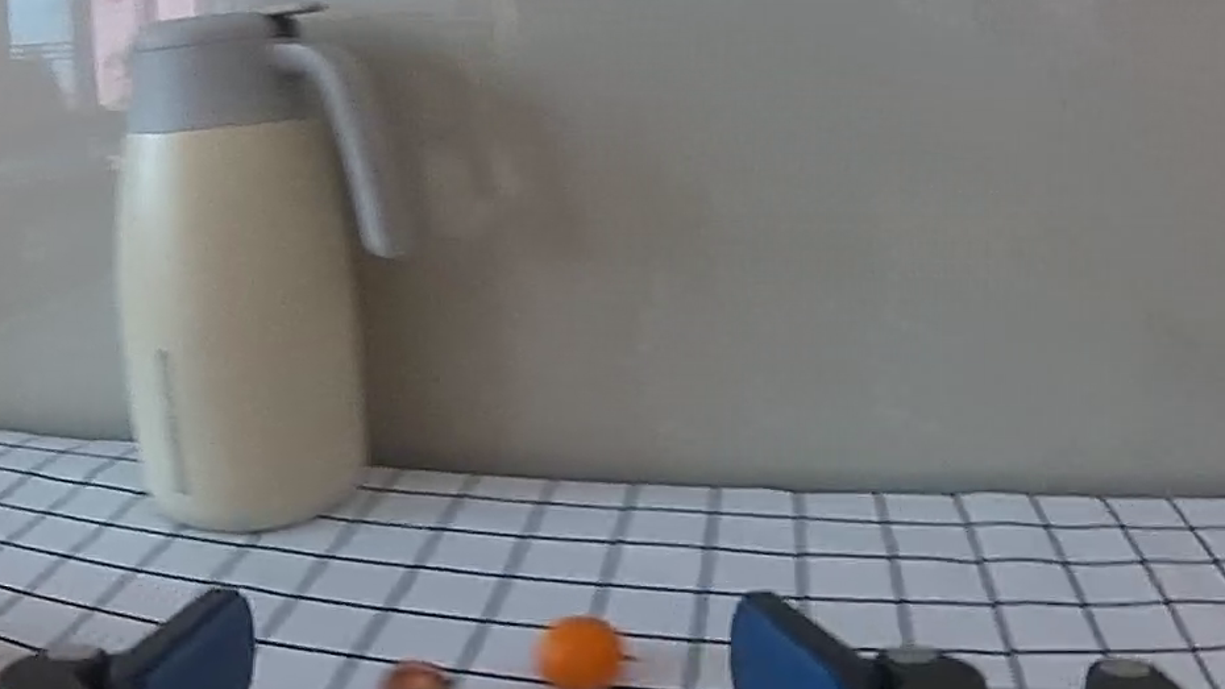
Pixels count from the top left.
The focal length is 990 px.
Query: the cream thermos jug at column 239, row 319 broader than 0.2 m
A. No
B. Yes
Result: A.
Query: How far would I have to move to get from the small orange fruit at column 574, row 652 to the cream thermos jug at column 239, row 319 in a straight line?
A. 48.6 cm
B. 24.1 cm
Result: B.
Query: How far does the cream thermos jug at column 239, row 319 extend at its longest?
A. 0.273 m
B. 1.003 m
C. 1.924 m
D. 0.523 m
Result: A.
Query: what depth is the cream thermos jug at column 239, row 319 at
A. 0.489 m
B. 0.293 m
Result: A.
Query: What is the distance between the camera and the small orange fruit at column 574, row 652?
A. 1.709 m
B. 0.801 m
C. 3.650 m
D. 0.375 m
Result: D.
